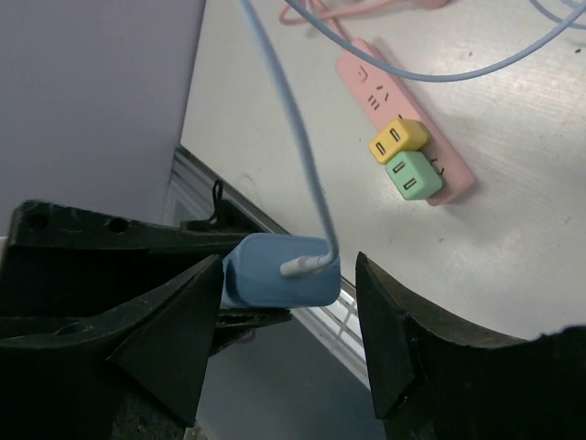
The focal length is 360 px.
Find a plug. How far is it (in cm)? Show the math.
Position in the image: (255, 283)
Opposite edges: (281, 307), (282, 235)
Size in pixels = √((282 − 281)² + (307 − 235)²) = 72 px
Actual size ≈ 2.8 cm
Distance from the camera = focal length × actual size ÷ size in pixels = 360 × 2.8 ÷ 72 = 14.0 cm
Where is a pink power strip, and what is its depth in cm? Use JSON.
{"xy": [383, 96], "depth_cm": 37.2}
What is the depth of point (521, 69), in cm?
30.6
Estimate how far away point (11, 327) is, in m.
0.144
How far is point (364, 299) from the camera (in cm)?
12.2
